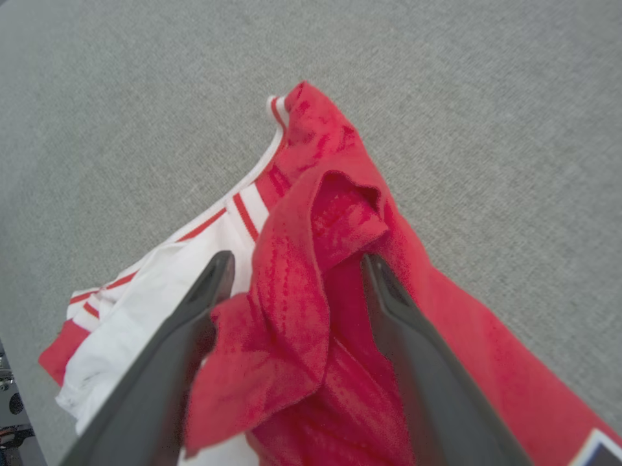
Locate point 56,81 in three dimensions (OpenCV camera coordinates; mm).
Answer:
(-196, -117, 225)

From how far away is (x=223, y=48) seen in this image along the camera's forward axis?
0.194 meters

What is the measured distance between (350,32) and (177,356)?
0.615 ft

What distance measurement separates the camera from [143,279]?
0.131 meters

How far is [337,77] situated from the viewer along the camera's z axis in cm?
17.1

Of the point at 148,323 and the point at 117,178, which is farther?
the point at 117,178

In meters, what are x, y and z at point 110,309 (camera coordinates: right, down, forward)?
(-0.094, 0.036, 0.141)

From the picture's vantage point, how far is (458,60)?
163 millimetres

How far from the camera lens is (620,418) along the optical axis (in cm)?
10.8

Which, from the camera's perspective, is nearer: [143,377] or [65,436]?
[143,377]

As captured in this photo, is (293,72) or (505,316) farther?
(293,72)

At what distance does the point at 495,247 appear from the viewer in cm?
13.2

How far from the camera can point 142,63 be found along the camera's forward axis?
0.675ft

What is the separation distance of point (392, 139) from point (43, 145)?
0.235m

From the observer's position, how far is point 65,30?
0.243m

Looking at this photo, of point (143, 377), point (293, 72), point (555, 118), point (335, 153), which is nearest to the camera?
point (143, 377)

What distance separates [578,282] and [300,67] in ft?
0.531

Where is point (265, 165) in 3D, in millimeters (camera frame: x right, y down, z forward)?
(-22, -33, 154)

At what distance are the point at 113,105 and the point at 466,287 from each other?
0.757 feet

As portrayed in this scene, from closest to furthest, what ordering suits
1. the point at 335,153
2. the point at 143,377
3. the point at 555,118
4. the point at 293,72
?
the point at 143,377 < the point at 335,153 < the point at 555,118 < the point at 293,72

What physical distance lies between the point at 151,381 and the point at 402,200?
118mm

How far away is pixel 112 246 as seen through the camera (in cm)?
16.9

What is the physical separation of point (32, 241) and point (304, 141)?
0.641 feet
